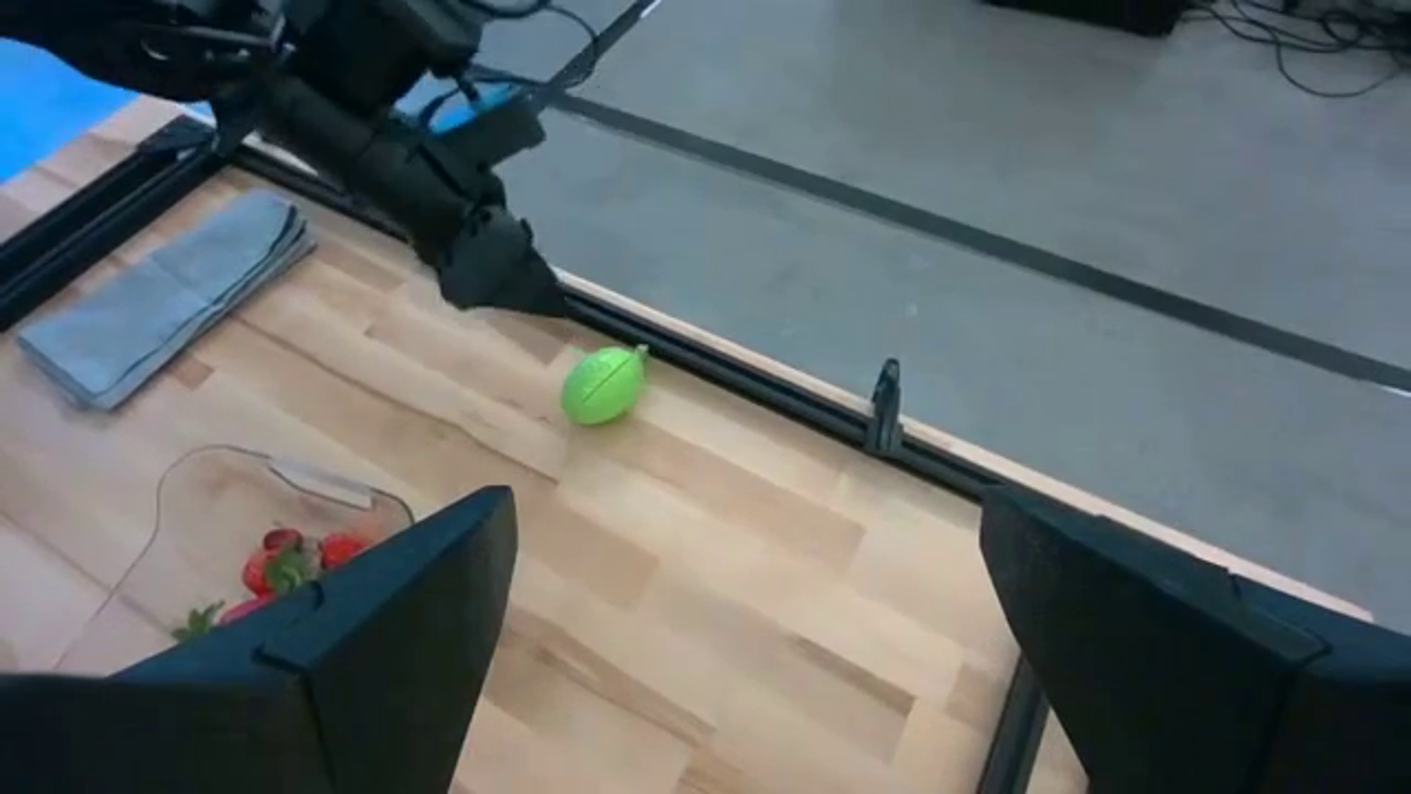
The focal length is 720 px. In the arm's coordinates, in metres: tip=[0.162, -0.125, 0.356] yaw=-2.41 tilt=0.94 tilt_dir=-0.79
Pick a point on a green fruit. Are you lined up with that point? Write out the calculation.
Green fruit: pixel (605, 382)
Going straight down, the gripper lands at: (762, 774)
Gap right in the picture ≈ -0.105 m
Gap up in the picture ≈ 0.251 m
Picture right, in the arm's axes = (cos(yaw), sin(yaw)) = (cos(-2.41), sin(-2.41)) = (-0.744, -0.668)
Picture up, in the arm's axes = (-sin(yaw), cos(yaw)) = (0.668, -0.744)
Move = gap right × picture right + gap up × picture up = -0.105 × (-0.744, -0.668) + 0.251 × (0.668, -0.744) = (0.246, -0.117) m
Goal = tip + move = (0.162, -0.125) + (0.246, -0.117) = (0.408, -0.242) m
Length of the move = √(0.246² + (-0.117)²) = 0.272 m
Lined up (within 0.02 m)? 0.272 ≥ 0.02, so no
